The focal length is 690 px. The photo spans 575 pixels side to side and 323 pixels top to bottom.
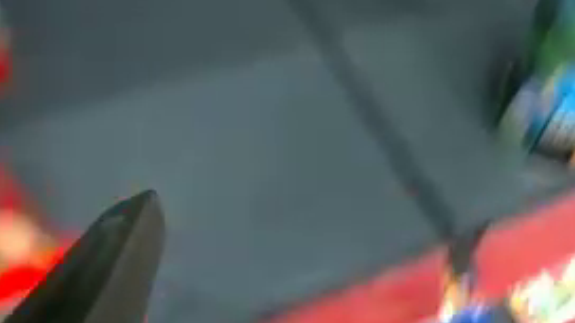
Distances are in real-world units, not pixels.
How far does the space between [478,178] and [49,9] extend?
0.815 feet

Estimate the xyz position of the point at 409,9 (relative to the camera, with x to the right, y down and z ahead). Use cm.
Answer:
(7.5, -9.1, 42.8)

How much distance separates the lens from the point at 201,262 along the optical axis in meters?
0.321

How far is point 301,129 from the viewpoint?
0.371 meters

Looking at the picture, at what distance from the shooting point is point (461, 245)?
1.103 feet

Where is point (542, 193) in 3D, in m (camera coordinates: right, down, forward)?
(0.134, 0.016, 0.352)

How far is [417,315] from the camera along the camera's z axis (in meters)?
0.344

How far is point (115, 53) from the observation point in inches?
15.52

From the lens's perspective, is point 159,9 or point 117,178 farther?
point 159,9

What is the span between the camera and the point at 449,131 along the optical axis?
374 millimetres

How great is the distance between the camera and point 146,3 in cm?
41.8

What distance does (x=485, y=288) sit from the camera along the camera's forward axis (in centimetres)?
35.9

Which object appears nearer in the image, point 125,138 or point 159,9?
point 125,138

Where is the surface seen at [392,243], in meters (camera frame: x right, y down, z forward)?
(0.051, 0.040, 0.332)

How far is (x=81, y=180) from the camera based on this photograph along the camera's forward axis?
0.344m

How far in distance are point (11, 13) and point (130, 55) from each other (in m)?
0.068

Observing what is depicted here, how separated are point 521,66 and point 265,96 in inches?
5.34

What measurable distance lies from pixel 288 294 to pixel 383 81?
0.143 m

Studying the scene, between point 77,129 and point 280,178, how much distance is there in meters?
0.102
